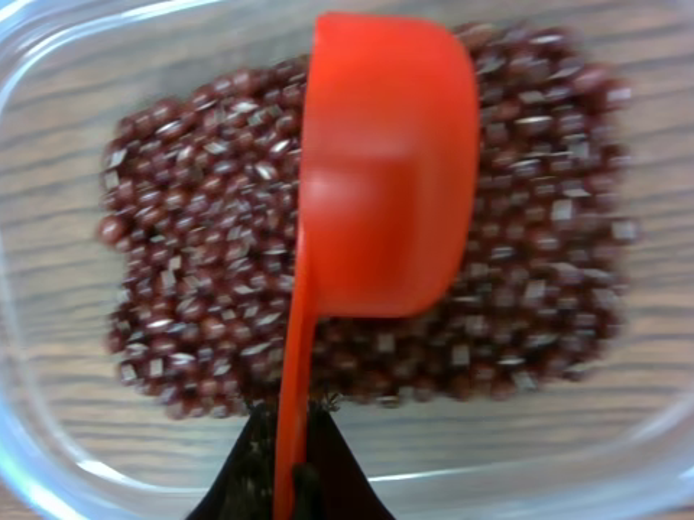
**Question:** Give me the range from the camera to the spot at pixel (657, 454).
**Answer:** 170 mm from the camera.

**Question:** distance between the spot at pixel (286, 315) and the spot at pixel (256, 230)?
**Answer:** Approximately 24 mm.

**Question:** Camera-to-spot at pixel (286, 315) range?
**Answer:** I'd estimate 126 mm.

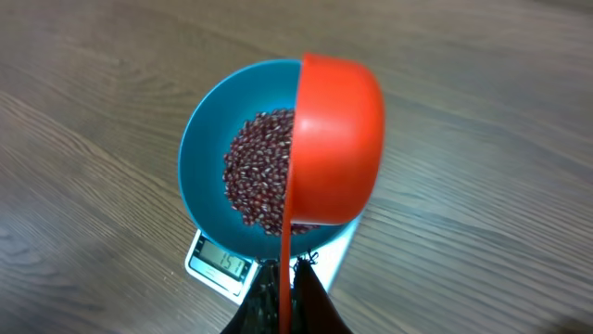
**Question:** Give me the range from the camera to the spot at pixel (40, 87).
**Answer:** 454 mm from the camera.

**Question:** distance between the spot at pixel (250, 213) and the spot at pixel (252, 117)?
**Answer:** Approximately 99 mm.

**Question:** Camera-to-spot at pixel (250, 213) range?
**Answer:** I'd estimate 286 mm.

